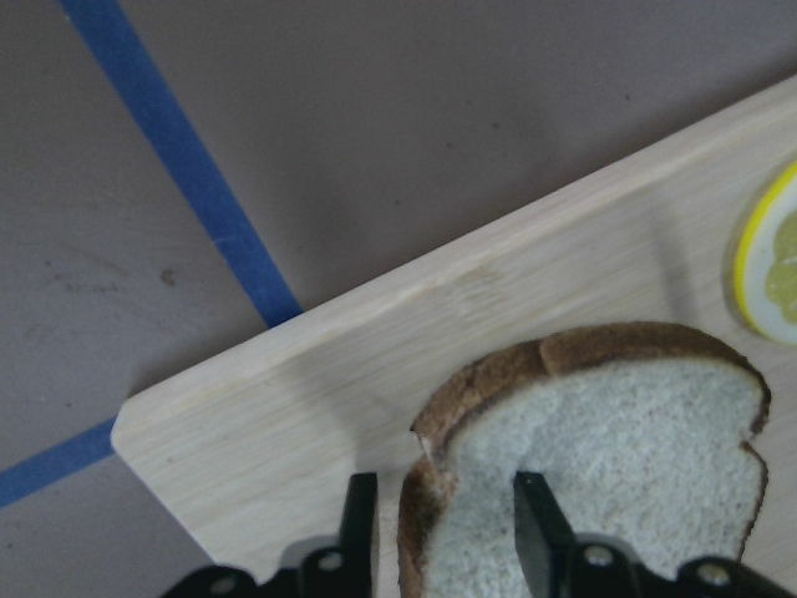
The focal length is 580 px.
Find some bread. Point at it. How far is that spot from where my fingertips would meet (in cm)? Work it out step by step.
Where the fingertips would meet: pixel (443, 507), depth ≈ 16.0 cm
Bread: pixel (638, 416), depth ≈ 14.4 cm
Forward = object depth - fingertip depth = 14.4 - 16.0 = -1.6 cm
Right of the fingertips ≈ 4.7 cm
Down from the fingertips ≈ -2.8 cm
Distance = sqrt(forward^2 + right^2 + down^2) = sqrt((-1.6)^2 + 4.7^2 + (-2.8)^2) = 5.7 cm
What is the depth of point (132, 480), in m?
0.160
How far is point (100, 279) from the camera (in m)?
0.136
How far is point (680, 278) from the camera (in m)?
0.145
